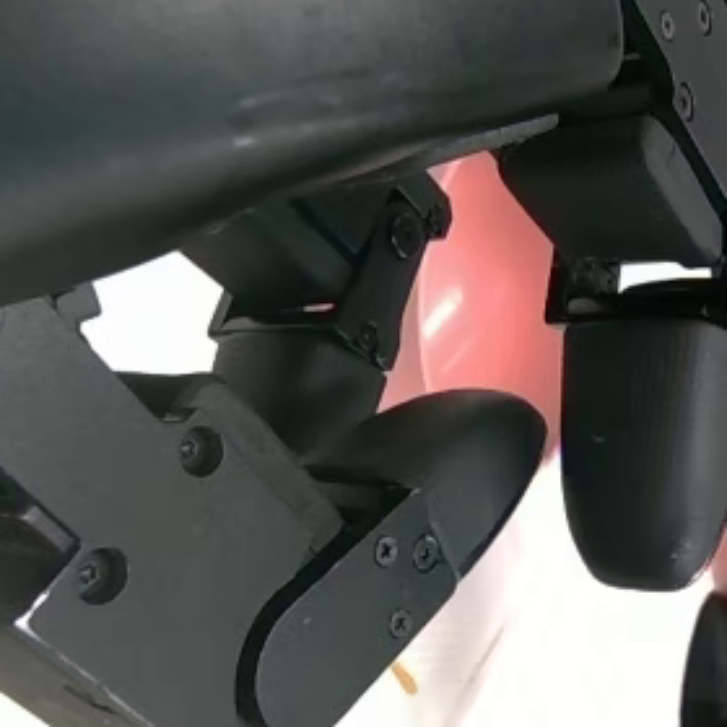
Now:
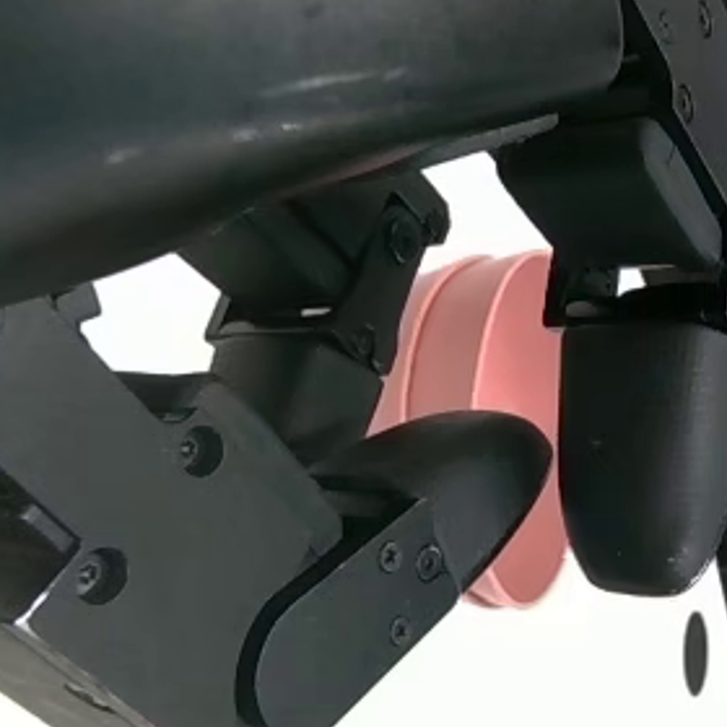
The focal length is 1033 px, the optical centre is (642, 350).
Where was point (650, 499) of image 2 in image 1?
moved
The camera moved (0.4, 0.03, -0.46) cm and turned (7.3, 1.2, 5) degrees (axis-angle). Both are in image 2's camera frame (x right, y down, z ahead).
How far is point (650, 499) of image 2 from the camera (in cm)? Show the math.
In image 1: it moved, so can't triangulate
Estimated depth ≈ 13.2 cm
